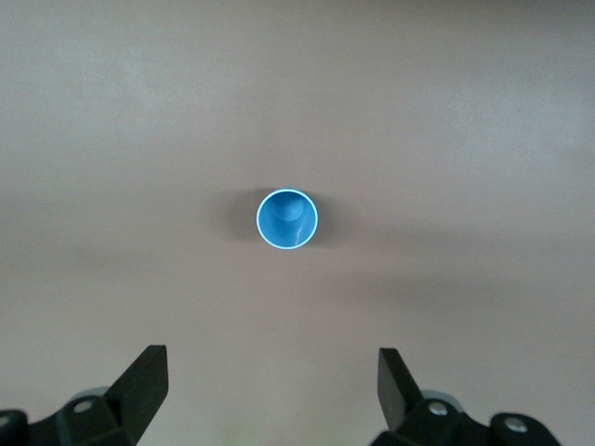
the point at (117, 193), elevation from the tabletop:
0.0cm
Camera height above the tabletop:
55.4cm
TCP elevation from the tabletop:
40.7cm
